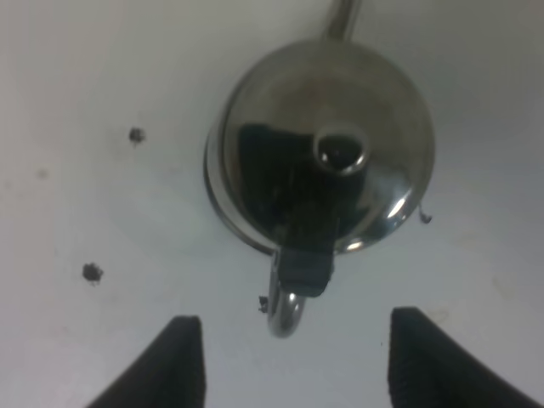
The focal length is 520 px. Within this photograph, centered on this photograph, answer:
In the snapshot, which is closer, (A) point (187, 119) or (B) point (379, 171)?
(B) point (379, 171)

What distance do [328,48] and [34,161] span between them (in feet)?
0.524

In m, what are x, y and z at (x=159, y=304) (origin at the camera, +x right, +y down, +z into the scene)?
(-0.056, 0.049, 0.255)

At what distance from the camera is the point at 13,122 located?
0.251 m

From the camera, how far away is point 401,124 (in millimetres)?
165

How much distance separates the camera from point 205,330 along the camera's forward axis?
256 millimetres

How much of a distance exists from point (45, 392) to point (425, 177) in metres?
0.203

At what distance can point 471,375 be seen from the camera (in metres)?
0.087

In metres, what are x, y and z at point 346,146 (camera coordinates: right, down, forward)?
(0.022, -0.018, 0.160)

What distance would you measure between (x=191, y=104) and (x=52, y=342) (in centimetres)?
13.3

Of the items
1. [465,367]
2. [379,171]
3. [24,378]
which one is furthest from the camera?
[24,378]

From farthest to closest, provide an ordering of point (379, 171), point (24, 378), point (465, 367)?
1. point (24, 378)
2. point (379, 171)
3. point (465, 367)

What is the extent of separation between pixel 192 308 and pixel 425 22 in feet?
0.611

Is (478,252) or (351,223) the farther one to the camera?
(478,252)

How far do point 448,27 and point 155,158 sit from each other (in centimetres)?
16.3

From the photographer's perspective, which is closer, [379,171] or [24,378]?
[379,171]

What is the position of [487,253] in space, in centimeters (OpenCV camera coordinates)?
(10.9, 2.5, 26.7)

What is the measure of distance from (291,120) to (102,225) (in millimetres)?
132

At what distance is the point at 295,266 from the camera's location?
16.5 cm

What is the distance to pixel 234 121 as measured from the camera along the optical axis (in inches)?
6.68

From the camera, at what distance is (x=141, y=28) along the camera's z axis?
257 millimetres

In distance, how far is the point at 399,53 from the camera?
265mm

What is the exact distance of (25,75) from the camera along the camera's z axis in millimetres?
252
